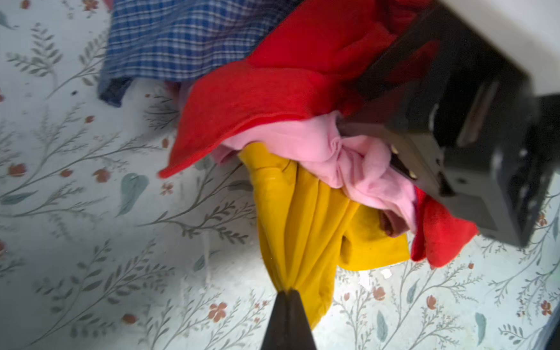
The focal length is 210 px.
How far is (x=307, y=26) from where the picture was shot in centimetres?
13.0

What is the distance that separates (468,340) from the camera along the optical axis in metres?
0.20

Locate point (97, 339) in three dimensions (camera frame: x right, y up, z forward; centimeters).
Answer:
(-13.0, -10.9, 15.4)

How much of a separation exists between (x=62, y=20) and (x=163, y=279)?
9.00 inches

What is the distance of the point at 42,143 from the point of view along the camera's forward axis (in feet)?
0.57

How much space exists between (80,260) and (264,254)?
15.2cm

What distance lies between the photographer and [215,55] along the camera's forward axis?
0.464 ft

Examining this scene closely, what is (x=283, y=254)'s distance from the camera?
9.9 cm

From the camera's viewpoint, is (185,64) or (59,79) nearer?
(185,64)

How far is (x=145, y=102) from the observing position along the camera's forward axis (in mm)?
195

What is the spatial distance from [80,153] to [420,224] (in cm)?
24.6

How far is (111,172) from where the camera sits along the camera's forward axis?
0.18 meters

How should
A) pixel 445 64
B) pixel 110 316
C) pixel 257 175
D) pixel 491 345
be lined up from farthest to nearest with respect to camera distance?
pixel 491 345 > pixel 110 316 > pixel 257 175 > pixel 445 64

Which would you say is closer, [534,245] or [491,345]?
[491,345]

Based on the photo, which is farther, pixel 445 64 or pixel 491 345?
pixel 491 345

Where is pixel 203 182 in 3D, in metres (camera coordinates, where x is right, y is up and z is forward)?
(-0.066, -0.007, 0.189)

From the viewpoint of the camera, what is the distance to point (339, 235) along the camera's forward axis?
11.3cm

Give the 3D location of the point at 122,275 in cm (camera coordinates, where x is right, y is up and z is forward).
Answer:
(-11.9, -7.1, 16.5)

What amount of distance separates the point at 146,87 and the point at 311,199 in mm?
182

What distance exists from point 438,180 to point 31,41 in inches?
12.21

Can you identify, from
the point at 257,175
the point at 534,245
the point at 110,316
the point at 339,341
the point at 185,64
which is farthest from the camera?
the point at 534,245

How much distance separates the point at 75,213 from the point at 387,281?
268 millimetres

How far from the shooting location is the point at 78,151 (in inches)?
7.00
